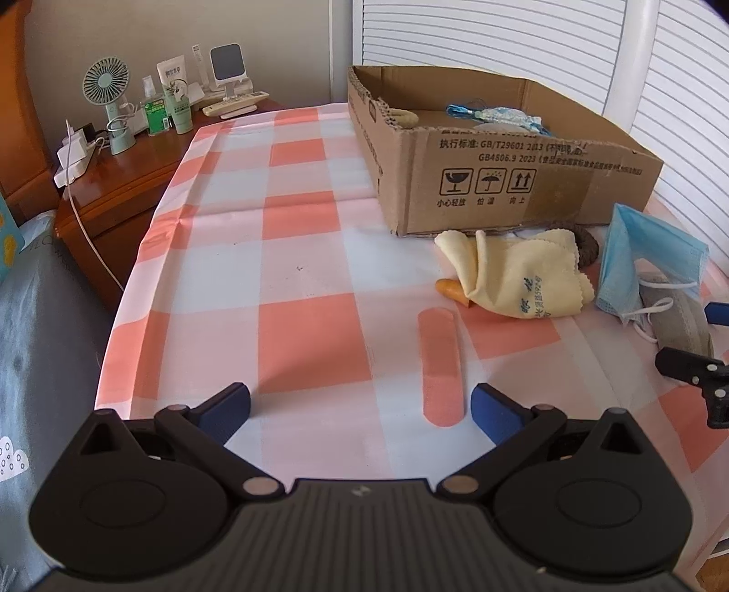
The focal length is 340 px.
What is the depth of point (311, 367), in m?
0.165
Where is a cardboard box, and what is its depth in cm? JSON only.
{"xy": [524, 182], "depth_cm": 19.6}
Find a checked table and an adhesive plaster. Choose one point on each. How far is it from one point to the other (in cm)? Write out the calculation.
Checked table: pixel (310, 337), depth ≈ 17.7 cm
Adhesive plaster: pixel (440, 364), depth ≈ 16.5 cm
Gap across the image ≈ 6.7 cm
Depth gap = 17.7 - 16.5 = 1.2 cm
Distance = √(gap across the image² + depth gap²) = √(6.7² + 1.2²) = 6.8 cm
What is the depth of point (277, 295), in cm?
19.5
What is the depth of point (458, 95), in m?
0.364
